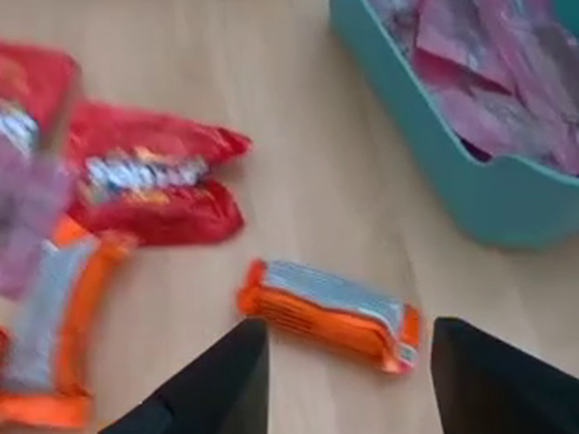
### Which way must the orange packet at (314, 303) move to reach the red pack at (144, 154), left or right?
Left

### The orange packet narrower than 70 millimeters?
Yes

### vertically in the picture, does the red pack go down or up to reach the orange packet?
Down

